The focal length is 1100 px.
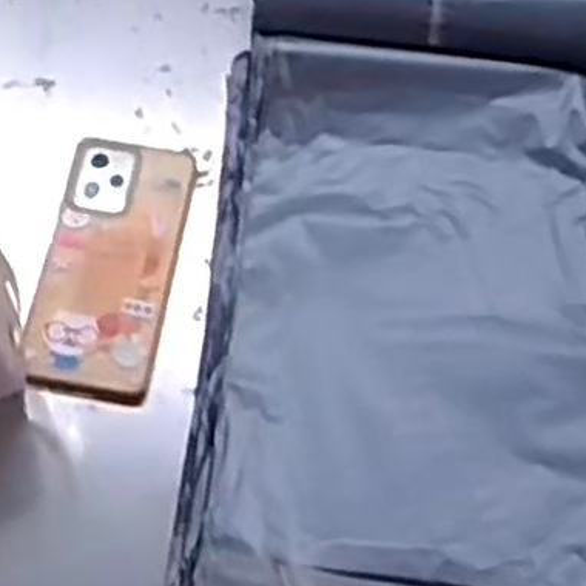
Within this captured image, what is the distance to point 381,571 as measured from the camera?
23.40 inches

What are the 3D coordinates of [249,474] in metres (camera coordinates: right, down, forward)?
(-0.024, 0.100, 0.609)

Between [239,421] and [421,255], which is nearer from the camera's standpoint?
[239,421]

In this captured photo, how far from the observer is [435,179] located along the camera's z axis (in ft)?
2.30

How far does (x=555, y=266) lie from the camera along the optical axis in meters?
0.68

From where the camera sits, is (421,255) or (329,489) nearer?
(329,489)

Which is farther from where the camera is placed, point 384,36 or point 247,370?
point 384,36

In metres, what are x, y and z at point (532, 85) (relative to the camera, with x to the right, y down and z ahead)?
(0.153, -0.133, 0.715)

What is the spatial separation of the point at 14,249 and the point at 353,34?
252 millimetres

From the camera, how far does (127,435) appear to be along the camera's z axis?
0.65 meters

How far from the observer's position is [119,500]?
0.65 metres

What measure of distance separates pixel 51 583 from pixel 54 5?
388 mm

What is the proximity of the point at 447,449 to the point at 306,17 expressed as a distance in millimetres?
283

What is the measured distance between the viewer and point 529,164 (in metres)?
0.70

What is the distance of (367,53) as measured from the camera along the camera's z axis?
0.71m

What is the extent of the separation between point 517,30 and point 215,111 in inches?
7.83

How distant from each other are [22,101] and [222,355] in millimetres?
231

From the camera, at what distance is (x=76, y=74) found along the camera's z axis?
734mm

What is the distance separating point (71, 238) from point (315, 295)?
153mm

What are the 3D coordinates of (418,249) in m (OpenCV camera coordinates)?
(0.077, -0.027, 0.684)

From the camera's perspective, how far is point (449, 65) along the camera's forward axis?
28.14 inches
